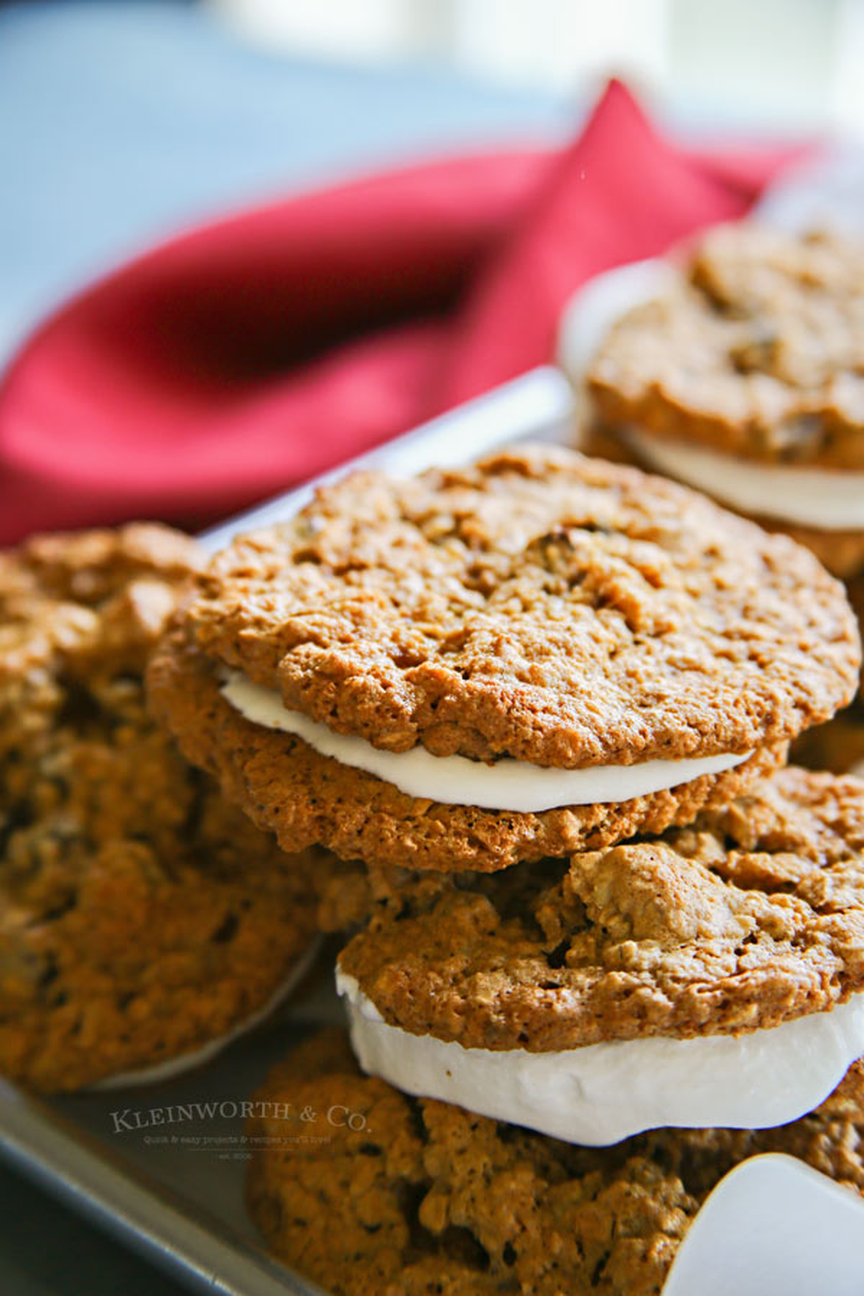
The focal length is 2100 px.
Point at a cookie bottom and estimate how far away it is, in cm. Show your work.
Location: (382, 807)
Endpoints: (153, 707), (745, 789)
Size in pixels = sqrt((745 - 153)^2 + (789 - 707)^2) = 598 px
True size ≈ 7.0 cm
Distance = focal length * true size / size in pixels = 2100 * 7.0 / 598 = 24.6 cm
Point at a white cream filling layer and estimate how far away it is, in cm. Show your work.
Location: (464, 771)
Endpoints: (226, 697), (740, 762)
Size in pixels = sqrt((740 - 226)^2 + (762 - 697)^2) = 518 px
True size ≈ 6.0 cm
Distance = focal length * true size / size in pixels = 2100 * 6.0 / 518 = 24.3 cm
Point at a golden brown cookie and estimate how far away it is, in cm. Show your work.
Location: (501, 655)
Endpoints: (156, 684), (853, 632)
Size in pixels = sqrt((853 - 156)^2 + (684 - 632)^2) = 699 px
True size ≈ 8.5 cm
Distance = focal length * true size / size in pixels = 2100 * 8.5 / 699 = 25.5 cm
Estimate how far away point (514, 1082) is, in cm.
24.5
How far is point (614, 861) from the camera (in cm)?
24.6
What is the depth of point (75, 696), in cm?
30.4
